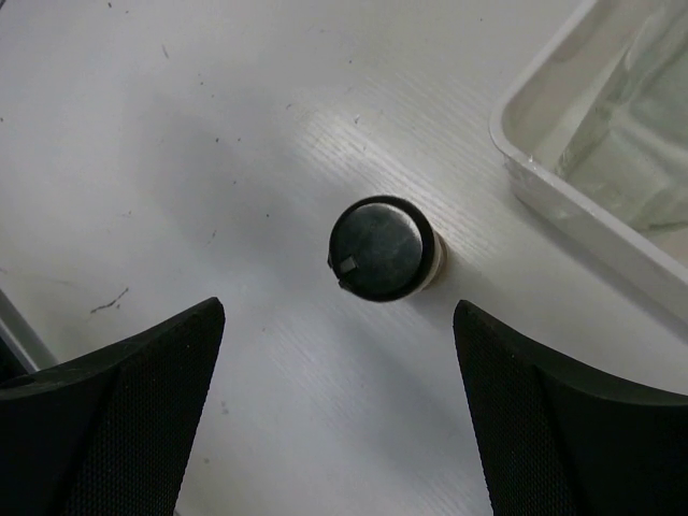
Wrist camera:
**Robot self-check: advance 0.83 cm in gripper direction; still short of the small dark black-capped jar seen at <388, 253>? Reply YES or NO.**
YES

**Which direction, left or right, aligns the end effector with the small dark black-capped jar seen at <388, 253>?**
Right, as far as I can tell.

